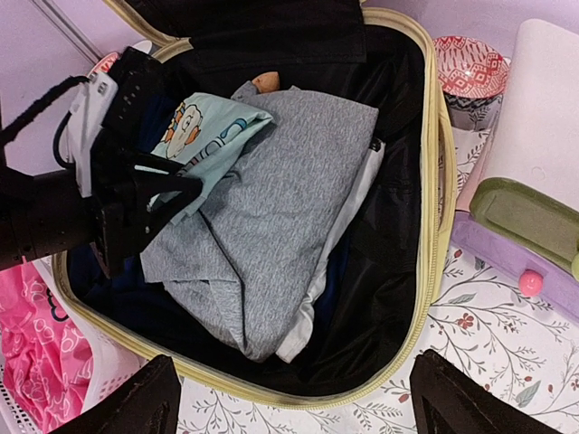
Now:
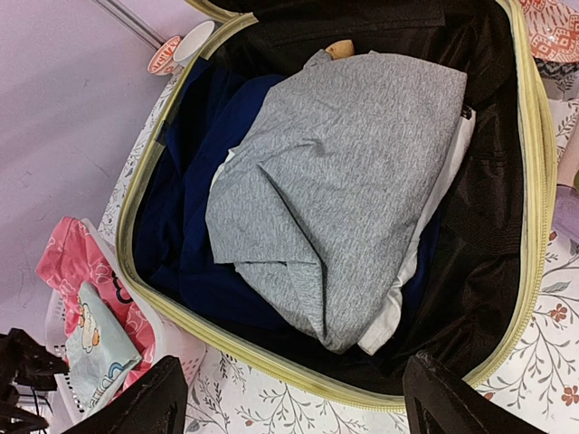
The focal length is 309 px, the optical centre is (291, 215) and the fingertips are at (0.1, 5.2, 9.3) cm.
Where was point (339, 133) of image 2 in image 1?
[256, 166]
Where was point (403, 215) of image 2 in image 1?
[309, 239]
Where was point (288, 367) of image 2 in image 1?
[217, 376]
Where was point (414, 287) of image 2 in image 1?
[325, 302]
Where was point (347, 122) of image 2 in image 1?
[263, 156]
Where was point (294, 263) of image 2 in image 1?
[216, 282]
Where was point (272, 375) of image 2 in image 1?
[204, 384]
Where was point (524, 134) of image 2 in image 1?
[422, 167]
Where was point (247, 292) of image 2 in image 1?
[175, 309]
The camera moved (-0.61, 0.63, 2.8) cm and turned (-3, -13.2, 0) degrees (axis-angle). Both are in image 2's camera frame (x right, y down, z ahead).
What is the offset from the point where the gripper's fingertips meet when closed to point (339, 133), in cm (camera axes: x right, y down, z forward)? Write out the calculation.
In image 1: (256, 166)
Lens distortion: too large to triangulate
Depth ≈ 22.0 cm
Right of the camera ≈ 3.6 cm
Down from the camera ≈ -6.0 cm
From the fingertips = (right, down, depth) − fingertips = (3.6, -6.0, 22.0) − (0.1, 5.2, 9.3) = (3.5, -11.2, 12.7) cm
Between the fingers? no
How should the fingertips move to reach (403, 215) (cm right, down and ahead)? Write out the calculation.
In image 1: (309, 239)
Lens distortion: too large to triangulate
Depth ≈ 18.6 cm
Right of the camera ≈ 7.1 cm
Down from the camera ≈ 0.0 cm
From the fingertips = (right, down, depth) − fingertips = (7.1, 0.0, 18.6) − (0.1, 5.2, 9.3) = (7.0, -5.2, 9.3) cm
Between the fingers? no
